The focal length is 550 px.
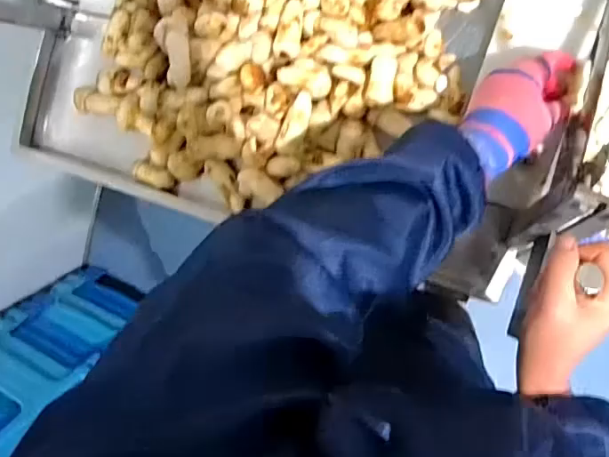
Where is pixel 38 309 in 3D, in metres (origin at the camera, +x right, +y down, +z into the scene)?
(-0.617, 0.168, 1.137)

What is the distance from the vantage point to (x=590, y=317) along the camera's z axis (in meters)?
0.317

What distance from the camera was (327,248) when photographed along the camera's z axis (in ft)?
1.096

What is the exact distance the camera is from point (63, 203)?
1244 mm

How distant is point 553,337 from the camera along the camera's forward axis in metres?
0.329

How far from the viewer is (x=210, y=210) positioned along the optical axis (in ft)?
1.792

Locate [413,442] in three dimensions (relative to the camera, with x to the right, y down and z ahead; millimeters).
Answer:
(42, 87, 208)

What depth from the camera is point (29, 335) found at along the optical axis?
101.4cm

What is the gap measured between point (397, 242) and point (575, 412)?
0.171 meters

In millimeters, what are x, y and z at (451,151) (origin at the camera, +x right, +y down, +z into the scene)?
(98, -53, 360)

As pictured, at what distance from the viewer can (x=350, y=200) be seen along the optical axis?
0.366 m

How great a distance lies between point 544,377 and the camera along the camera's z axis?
0.344m

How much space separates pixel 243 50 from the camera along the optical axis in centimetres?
46.9
